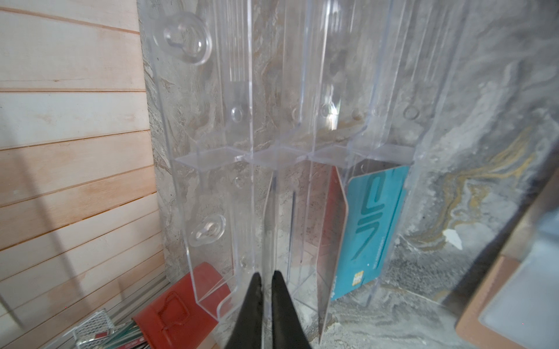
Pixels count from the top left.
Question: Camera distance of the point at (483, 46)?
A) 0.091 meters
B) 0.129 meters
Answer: A)

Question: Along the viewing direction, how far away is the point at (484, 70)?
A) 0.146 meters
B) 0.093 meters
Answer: B)

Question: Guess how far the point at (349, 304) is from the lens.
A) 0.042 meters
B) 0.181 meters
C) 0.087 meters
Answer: B)

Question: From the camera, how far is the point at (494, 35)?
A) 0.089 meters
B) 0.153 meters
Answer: A)

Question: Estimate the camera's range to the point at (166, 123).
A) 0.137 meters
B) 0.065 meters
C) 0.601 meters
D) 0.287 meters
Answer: D)

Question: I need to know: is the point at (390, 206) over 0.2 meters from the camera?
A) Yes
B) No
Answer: B)

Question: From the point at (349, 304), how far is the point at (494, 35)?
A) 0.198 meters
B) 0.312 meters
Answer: A)

